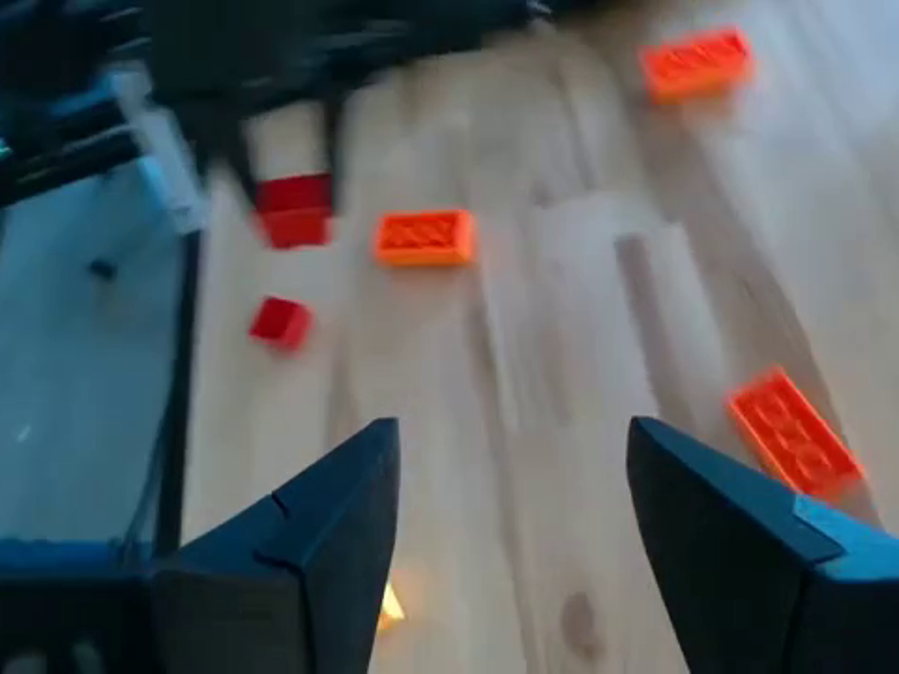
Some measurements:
Check: the red block seen at [283, 321] lies to the left of the end effector? Return a boolean.
true
how much distance between gripper fingers and the orange brick seen at [808, 459]
A rough figure will do.
approx. 0.25 m
camera to the red block seen at [283, 321] distance pls
A rough figure will do.
approx. 0.42 m
